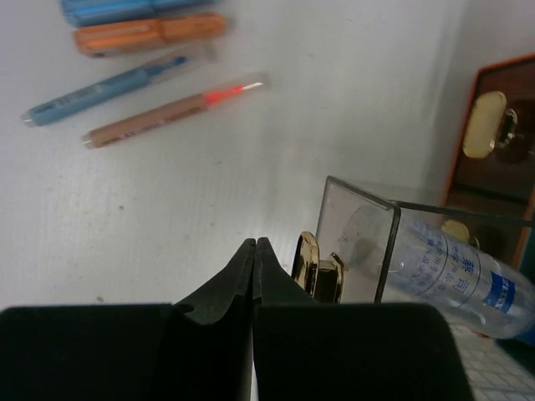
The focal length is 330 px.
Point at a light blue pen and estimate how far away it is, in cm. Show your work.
Pixel: (190, 56)
Edge pixels: (26, 123), (210, 48)
Apparent size = √((210 − 26)² + (123 − 48)²) = 199 px
Actual size ≈ 12.6 cm
Depth = focal length × actual size / apparent size = 330 × 12.6 / 199 = 20.9 cm
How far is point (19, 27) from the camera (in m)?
0.196
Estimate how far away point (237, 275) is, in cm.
9.8
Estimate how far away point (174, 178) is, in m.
0.223
